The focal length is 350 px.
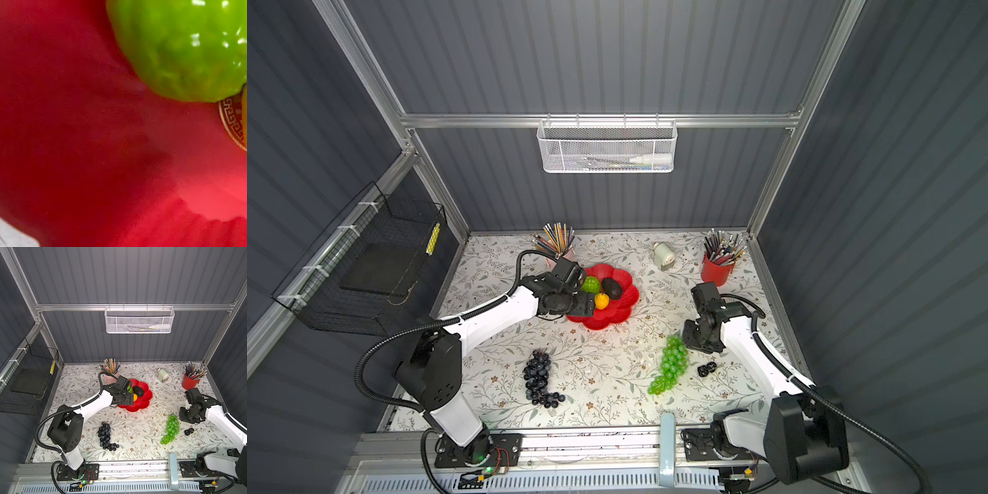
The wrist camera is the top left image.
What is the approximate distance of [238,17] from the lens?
0.364 feet

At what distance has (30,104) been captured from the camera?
5.99 inches

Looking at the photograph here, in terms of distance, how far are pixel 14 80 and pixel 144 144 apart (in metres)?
0.061

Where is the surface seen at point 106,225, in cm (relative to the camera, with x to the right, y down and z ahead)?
(-0.6, 4.0, 15.1)

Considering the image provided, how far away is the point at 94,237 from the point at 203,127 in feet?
0.236

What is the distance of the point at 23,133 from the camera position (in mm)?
149

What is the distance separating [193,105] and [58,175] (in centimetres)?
7.1

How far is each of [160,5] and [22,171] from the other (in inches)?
2.99

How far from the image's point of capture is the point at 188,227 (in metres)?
0.170

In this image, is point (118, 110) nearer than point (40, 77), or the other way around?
point (40, 77)

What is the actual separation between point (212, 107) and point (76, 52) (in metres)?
0.067

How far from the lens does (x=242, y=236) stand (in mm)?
166

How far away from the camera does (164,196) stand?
0.172 meters

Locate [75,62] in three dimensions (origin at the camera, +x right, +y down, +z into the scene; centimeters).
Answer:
(-1.8, -2.4, 16.3)

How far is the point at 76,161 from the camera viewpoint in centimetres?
15.7

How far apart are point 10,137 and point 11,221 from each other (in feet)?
0.096

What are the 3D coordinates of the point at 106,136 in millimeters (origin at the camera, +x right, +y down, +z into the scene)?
(-6, 6, 170)

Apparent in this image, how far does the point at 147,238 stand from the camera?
0.530ft

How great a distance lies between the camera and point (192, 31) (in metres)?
0.115
